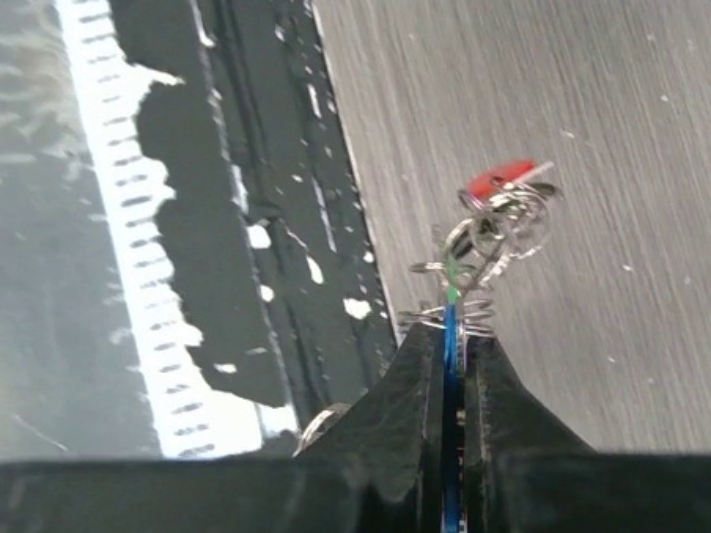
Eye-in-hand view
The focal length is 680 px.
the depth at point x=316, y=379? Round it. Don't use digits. thirty-six centimetres
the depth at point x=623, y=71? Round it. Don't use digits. thirty-five centimetres
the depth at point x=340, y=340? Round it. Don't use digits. thirty-six centimetres
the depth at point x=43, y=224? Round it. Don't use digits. thirty-eight centimetres
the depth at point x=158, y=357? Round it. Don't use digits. thirty-seven centimetres
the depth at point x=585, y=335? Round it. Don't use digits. thirty-five centimetres
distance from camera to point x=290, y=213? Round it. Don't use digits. thirty-seven centimetres
